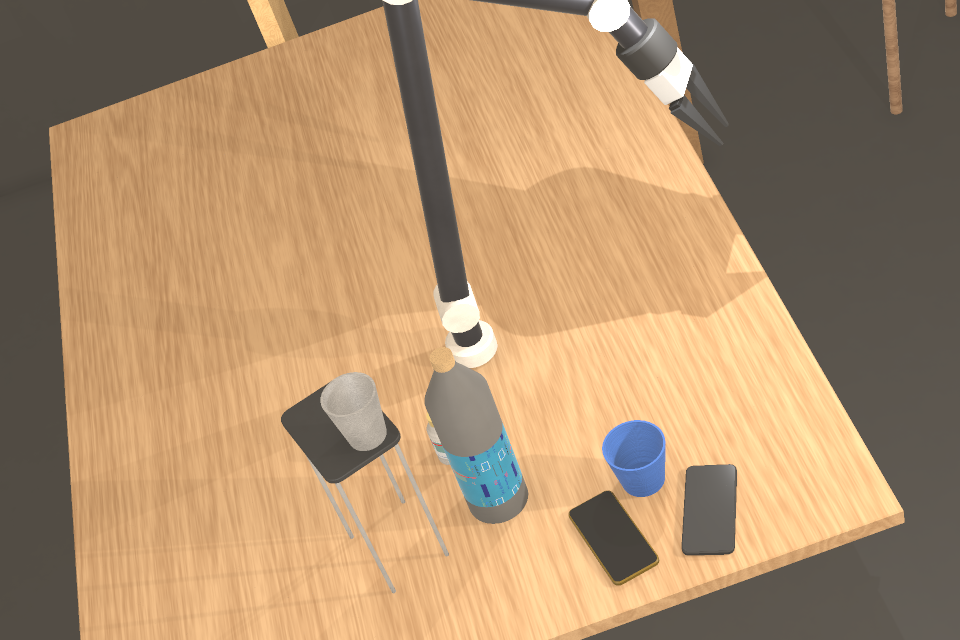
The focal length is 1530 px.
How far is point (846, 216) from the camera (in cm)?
344.3
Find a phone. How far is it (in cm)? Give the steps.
Position in the image: (709, 510)
Opposite edges: (684, 509), (735, 510)
Size in pixels = √((735 − 684)² + (510 − 509)²) = 51 px
Real size ≈ 6.8 cm
Depth = focal length × real size / size in pixels = 1530 × 6.8 / 51 = 204.0 cm
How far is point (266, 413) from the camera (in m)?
2.415
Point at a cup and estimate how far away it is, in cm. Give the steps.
Position in the image: (636, 456)
Opposite edges: (633, 420), (633, 495)
Size in pixels = 495 − 420 = 75 px
Real size ≈ 10.3 cm
Depth = focal length × real size / size in pixels = 1530 × 10.3 / 75 = 210.1 cm
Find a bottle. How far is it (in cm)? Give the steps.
Position in the image: (474, 440)
Opposite edges: (443, 447), (501, 422)
Size in pixels = √((501 − 443)² + (447 − 422)²) = 63 px
Real size ≈ 8.4 cm
Depth = focal length × real size / size in pixels = 1530 × 8.4 / 63 = 204.0 cm
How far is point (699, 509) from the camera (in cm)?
207.6
